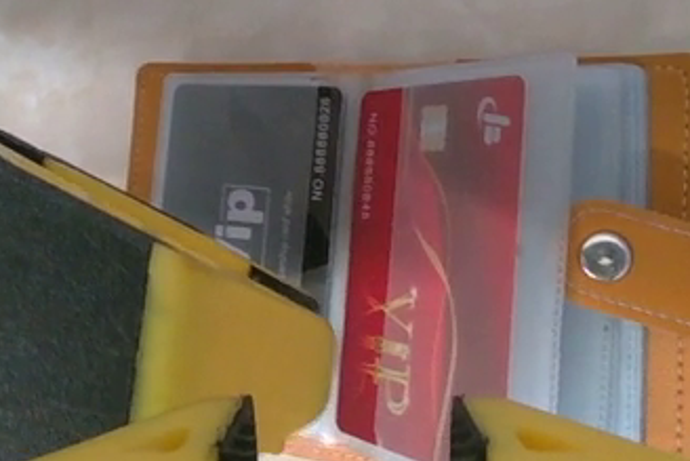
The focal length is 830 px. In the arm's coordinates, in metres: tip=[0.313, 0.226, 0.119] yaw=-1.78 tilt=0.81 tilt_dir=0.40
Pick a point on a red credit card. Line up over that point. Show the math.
Red credit card: pixel (423, 243)
Spot straight below the gripper: (585, 364)
Gap right in the picture ≈ -0.034 m
Gap up in the picture ≈ 0.026 m
Picture right, in the arm's axes = (cos(yaw), sin(yaw)) = (cos(-1.78), sin(-1.78)) = (-0.208, -0.978)
Picture up, in the arm's axes = (-sin(yaw), cos(yaw)) = (0.978, -0.208)
Move = gap right · picture right + gap up · picture up = -0.034 · (-0.208, -0.978) + 0.026 · (0.978, -0.208) = (0.033, 0.028) m
Goal = tip + move = (0.313, 0.226) + (0.033, 0.028) = (0.346, 0.254) m
Distance to move = √(0.033² + 0.028²) = 0.043 m
Lined up before moving (within 0.02 m)? 0.043 ≥ 0.02, so no
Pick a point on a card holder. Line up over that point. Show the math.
Card holder: pixel (670, 163)
Spot straight below the gripper: (585, 364)
Gap right in the picture ≈ 0.019 m
Gap up in the picture ≈ 0.043 m
Picture right, in the arm's axes = (cos(yaw), sin(yaw)) = (cos(-1.78), sin(-1.78)) = (-0.208, -0.978)
Picture up, in the arm's axes = (-sin(yaw), cos(yaw)) = (0.978, -0.208)
Move = gap right · picture right + gap up · picture up = 0.019 · (-0.208, -0.978) + 0.043 · (0.978, -0.208) = (0.038, -0.028) m
Goal = tip + move = (0.313, 0.226) + (0.038, -0.028) = (0.351, 0.198) m
Distance to move = √(0.038² + (-0.028)²) = 0.047 m
Lined up before moving (within 0.02 m)? 0.047 ≥ 0.02, so no
